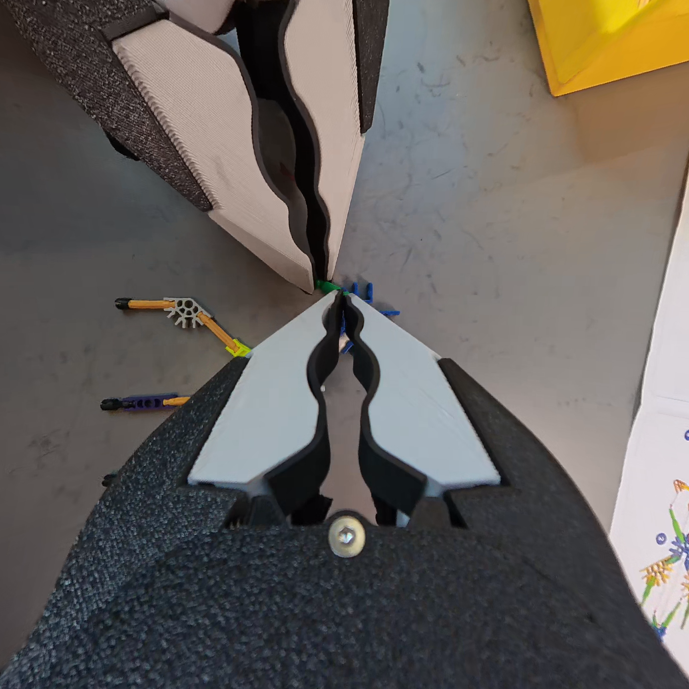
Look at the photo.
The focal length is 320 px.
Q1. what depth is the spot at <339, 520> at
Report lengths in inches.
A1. 2.2 inches

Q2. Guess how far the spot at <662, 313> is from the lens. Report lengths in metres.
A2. 0.179 metres

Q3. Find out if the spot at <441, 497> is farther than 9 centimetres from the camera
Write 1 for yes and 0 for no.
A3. 0

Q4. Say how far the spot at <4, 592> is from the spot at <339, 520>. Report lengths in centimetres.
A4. 20.8 centimetres

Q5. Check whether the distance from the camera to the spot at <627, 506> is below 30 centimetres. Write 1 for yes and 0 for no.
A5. 1

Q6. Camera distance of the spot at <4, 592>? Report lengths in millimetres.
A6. 159 millimetres

